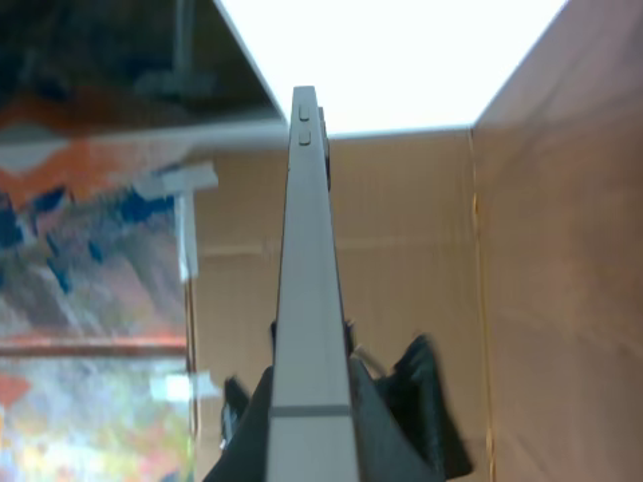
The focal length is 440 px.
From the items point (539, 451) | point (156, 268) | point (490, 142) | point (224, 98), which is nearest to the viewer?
point (539, 451)

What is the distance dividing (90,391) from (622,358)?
3.304ft

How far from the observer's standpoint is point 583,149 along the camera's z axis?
1.428 ft

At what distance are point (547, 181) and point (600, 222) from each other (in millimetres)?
125

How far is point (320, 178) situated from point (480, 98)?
69.4 centimetres

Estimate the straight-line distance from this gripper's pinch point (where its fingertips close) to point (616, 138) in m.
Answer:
0.400

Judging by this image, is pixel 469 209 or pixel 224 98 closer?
pixel 224 98

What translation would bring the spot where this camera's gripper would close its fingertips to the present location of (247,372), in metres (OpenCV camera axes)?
(-0.154, 0.245, 0.822)

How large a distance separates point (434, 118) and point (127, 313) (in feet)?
2.541

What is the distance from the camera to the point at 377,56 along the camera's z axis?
1.932 ft

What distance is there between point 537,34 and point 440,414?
49.1 cm

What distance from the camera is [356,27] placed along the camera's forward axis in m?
0.516

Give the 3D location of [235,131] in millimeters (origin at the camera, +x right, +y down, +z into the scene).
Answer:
(-192, -241, 949)

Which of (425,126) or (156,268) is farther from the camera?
(156,268)

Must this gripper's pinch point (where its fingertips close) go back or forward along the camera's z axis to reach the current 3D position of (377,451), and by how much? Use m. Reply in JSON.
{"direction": "back", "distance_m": 0.025}

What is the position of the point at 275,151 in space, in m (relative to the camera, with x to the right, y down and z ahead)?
(-0.101, -0.193, 0.936)

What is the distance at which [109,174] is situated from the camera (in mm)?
988

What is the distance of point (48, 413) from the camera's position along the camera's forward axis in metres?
0.974

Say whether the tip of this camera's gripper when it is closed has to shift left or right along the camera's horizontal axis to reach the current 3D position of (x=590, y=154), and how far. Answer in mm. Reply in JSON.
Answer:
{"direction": "right", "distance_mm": 261}

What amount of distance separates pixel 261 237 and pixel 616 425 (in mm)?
679

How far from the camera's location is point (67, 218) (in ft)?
3.262

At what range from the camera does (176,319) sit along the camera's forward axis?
947 mm

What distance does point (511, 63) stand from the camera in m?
0.604

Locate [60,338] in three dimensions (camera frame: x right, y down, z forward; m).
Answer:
(-0.608, 0.226, 0.979)

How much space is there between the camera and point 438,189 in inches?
34.37

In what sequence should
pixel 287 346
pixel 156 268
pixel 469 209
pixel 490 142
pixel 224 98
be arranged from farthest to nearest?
1. pixel 156 268
2. pixel 469 209
3. pixel 224 98
4. pixel 490 142
5. pixel 287 346

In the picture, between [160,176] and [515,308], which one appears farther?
[160,176]
